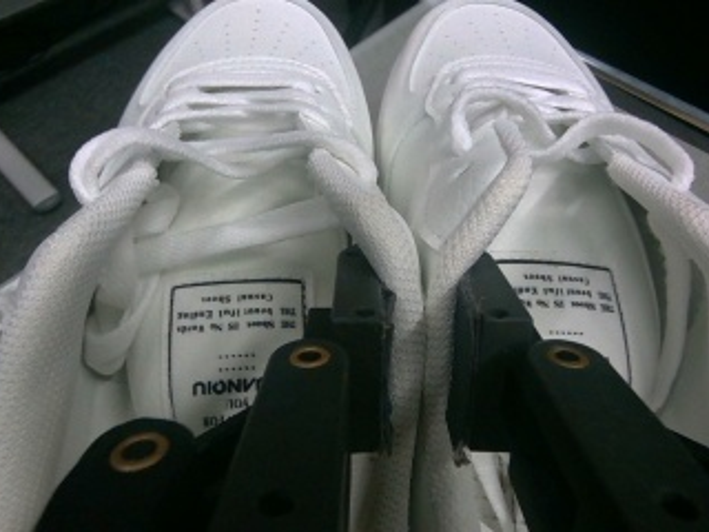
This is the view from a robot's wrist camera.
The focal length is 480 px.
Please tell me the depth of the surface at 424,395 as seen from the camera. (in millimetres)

93mm

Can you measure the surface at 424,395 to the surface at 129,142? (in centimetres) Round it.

10cm

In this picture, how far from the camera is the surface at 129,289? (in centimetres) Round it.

13cm

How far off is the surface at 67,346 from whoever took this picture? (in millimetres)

95mm

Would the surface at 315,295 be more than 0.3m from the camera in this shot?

Nope

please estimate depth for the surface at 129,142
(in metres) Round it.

0.12m

